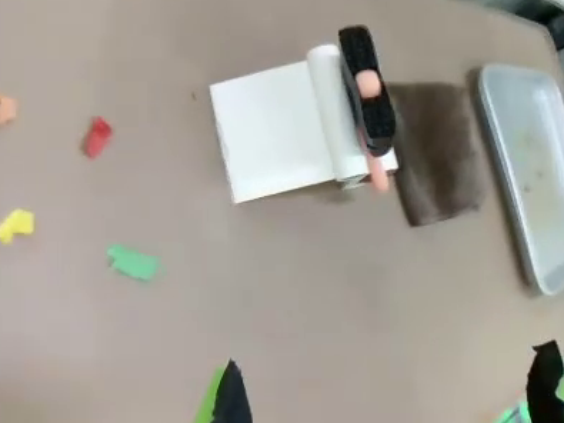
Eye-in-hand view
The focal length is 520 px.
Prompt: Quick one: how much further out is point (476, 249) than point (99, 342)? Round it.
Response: 0.29 m

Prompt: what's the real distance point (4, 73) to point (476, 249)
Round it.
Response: 0.55 m

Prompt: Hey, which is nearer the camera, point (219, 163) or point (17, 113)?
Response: Point (17, 113)

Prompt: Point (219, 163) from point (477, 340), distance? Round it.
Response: 0.39 m

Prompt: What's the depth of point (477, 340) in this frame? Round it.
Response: 0.59 m

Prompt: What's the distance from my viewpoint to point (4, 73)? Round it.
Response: 0.32 m

